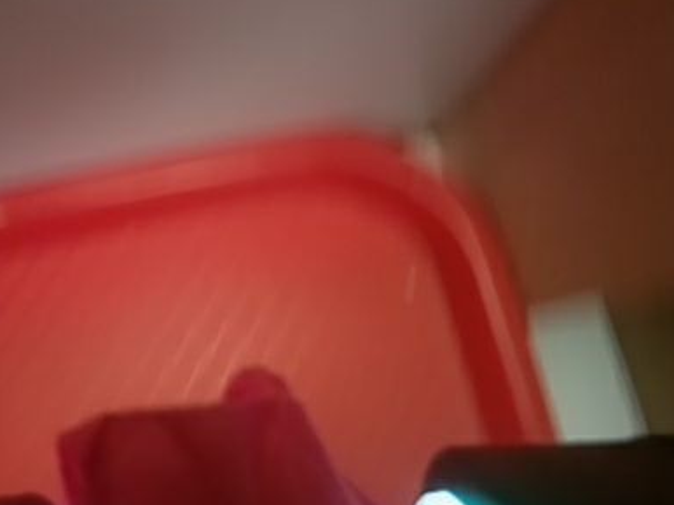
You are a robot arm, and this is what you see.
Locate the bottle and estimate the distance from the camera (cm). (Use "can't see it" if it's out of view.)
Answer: can't see it
What distance separates pixel <178, 278> from the camera? In cm, please. Number only.
Answer: 19.0
What is the Euclidean distance between pixel <608, 231> and pixel <2, 338>? In cm, please. Number only.
Answer: 18.6
I'd like the distance from the camera to the red-orange tray seen at <240, 278>. In cm, please. Number only. (Use "can't see it" if it's out of view.)
Answer: 19.4
